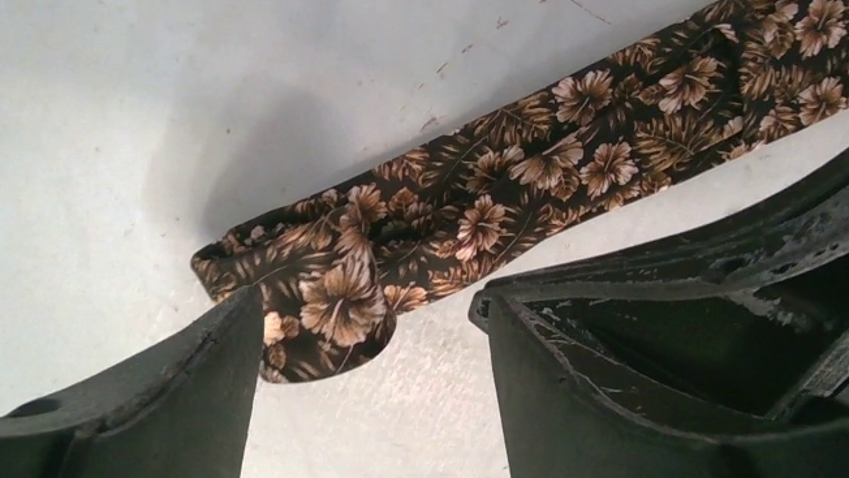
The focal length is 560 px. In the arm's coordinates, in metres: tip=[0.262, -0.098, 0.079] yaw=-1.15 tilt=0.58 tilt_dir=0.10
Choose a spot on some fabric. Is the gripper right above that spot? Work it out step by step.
Fabric: at (813, 39)
Spot straight below the gripper: (357, 274)
Offset right in the image ≈ 0.187 m
Offset up in the image ≈ 0.068 m
Image right, in the arm's axes = (cos(yaw), sin(yaw)) = (cos(-1.15), sin(-1.15)) = (0.408, -0.913)
Image up, in the arm's axes = (-sin(yaw), cos(yaw)) = (0.913, 0.408)
Move = offset right * image right + offset up * image up = 0.187 * (0.408, -0.913) + 0.068 * (0.913, 0.408) = (0.138, -0.143) m
Goal = tip + move = (0.262, -0.098) + (0.138, -0.143) = (0.400, -0.241) m
Distance to move = sqrt(0.138^2 + (-0.143)^2) = 0.199 m
Lined up (within 0.02 m)? 0.199 >= 0.02, so no
